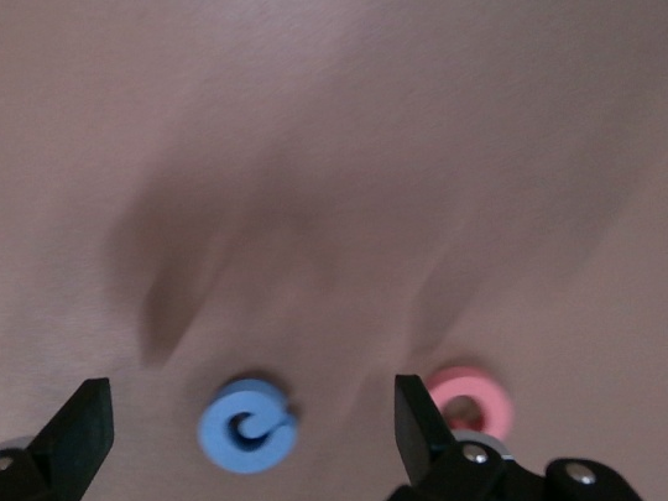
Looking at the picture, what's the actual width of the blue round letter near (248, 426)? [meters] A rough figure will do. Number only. 0.03
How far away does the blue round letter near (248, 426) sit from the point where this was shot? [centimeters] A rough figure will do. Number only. 17
